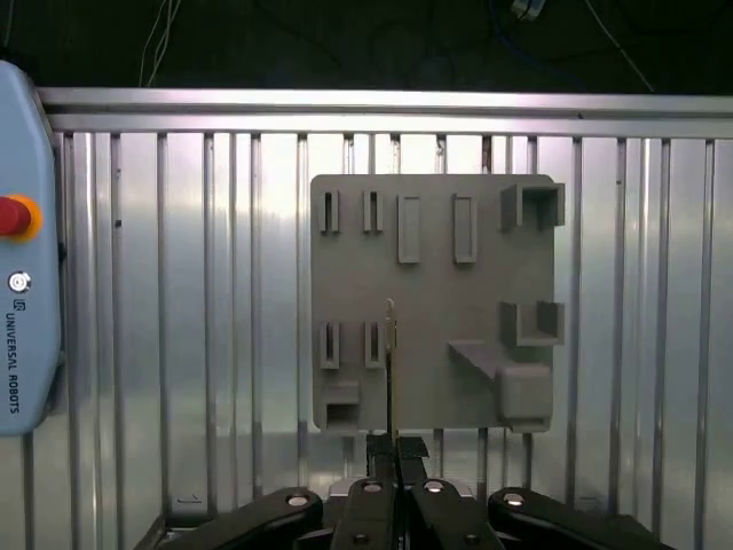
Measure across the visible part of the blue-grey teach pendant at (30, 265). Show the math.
True size ≈ 27.7 cm
Edges: (30, 84), (30, 431)
Size in the image = 431 - 84 = 347 px
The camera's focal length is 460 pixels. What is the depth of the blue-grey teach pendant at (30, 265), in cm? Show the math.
Distance from the camera = focal length · true size / size in the image = 460 · 27.7 / 347 = 36.7 cm
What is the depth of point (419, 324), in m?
0.39
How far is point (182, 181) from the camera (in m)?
0.39
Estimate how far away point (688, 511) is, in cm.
40.4
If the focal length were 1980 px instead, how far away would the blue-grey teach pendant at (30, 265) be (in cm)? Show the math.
Distance from the camera = focal length · true size / size in the image = 1980 · 27.7 / 347 = 158.1 cm
